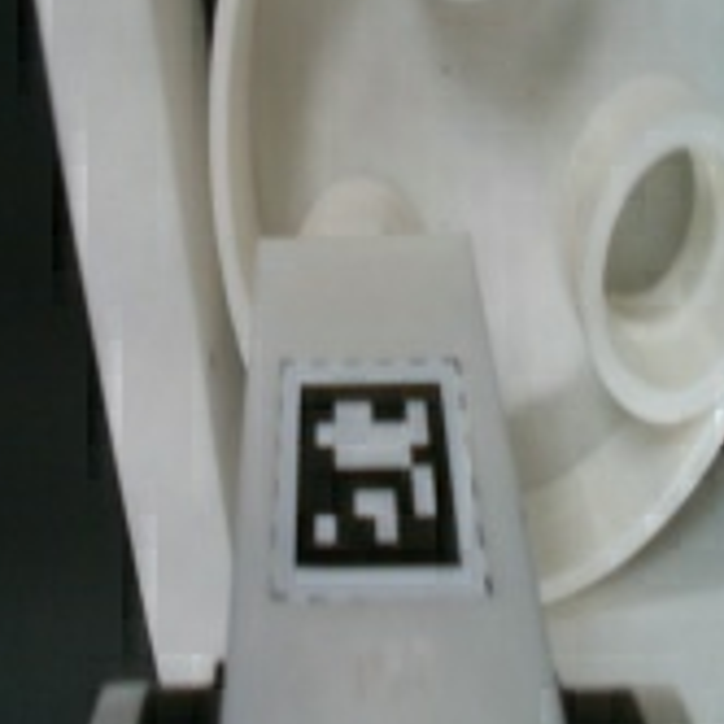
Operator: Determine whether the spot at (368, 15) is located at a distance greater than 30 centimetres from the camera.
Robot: no
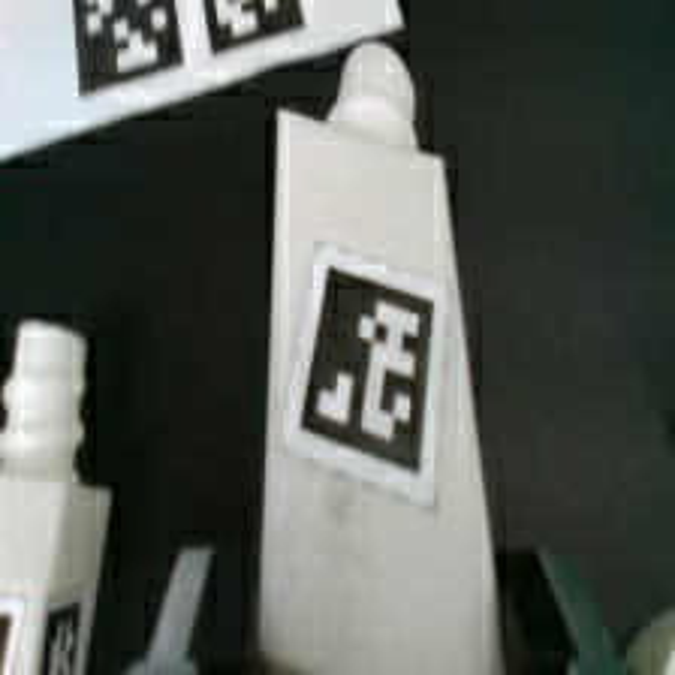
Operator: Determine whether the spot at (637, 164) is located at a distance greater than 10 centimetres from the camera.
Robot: yes
